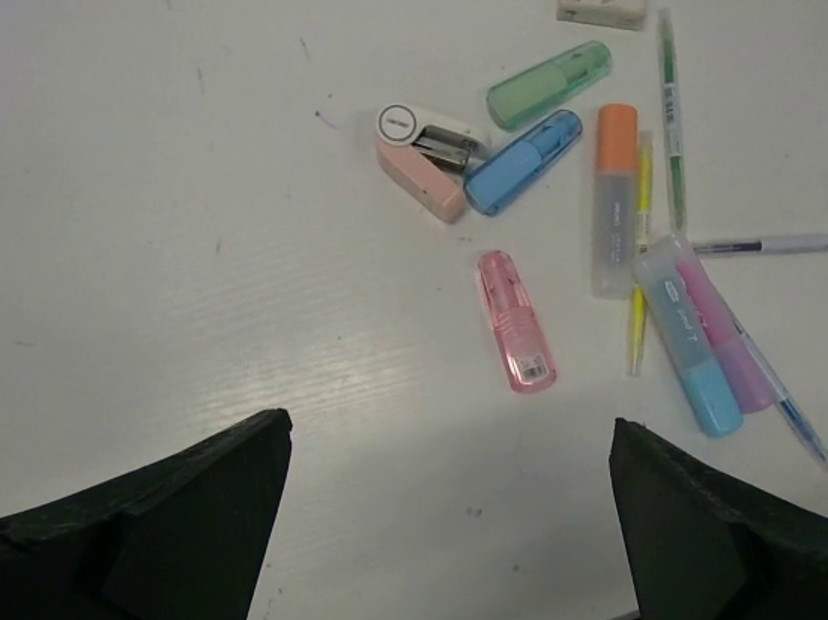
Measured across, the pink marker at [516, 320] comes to 0.026 metres.
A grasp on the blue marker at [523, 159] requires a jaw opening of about 0.025 metres.
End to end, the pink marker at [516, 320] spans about 0.085 metres.
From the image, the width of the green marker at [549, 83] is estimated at 0.026 metres.
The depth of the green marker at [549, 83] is 0.354 metres.
